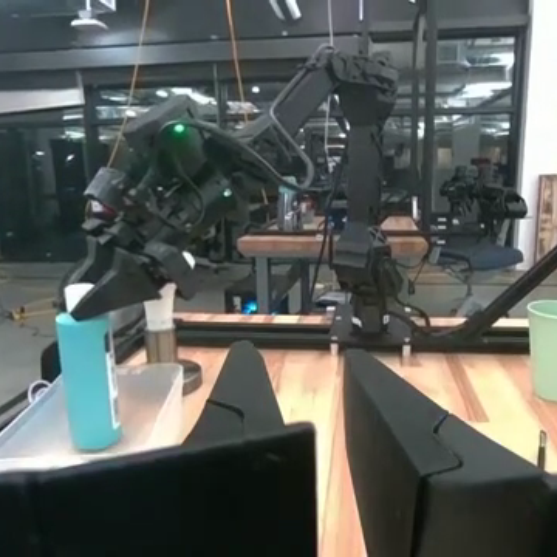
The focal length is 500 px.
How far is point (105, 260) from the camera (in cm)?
49.3
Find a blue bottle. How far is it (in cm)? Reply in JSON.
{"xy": [88, 386], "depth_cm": 47.8}
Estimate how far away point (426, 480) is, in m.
0.060
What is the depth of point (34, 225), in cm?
436.2
